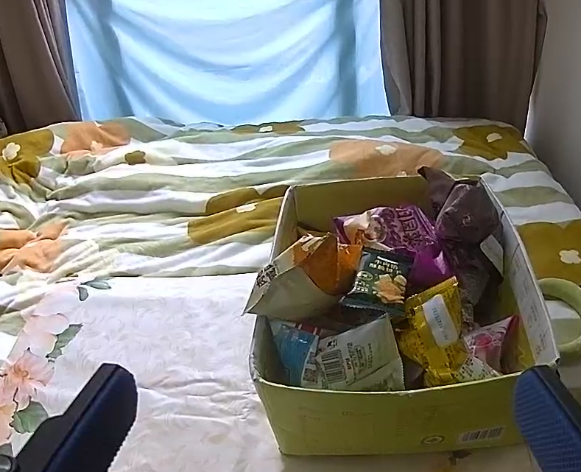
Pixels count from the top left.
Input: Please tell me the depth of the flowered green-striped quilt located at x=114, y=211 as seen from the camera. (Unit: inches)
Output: around 42.7 in
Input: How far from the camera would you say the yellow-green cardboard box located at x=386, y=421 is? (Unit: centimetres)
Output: around 31.4 cm
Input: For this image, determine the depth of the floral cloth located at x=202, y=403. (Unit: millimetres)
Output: around 446 mm
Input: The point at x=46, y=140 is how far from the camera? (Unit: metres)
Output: around 1.257 m
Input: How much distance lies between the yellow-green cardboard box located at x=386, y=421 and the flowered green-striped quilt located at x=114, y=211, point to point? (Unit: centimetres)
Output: around 95.1 cm
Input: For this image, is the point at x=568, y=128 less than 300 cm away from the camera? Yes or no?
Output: yes
